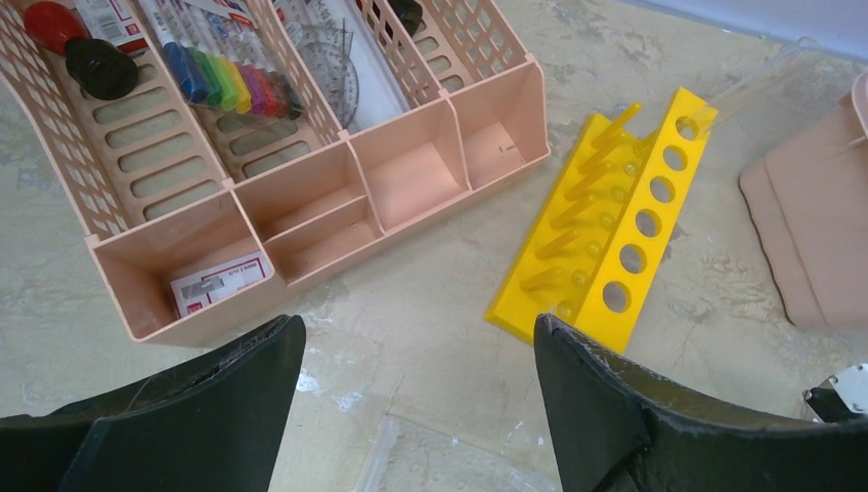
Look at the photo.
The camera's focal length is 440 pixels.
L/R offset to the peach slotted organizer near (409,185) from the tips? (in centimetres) left 1.7 centimetres
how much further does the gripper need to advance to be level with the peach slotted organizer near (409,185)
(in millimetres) around 201 millimetres
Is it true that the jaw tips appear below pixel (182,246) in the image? yes
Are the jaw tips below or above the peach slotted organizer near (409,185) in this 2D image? below
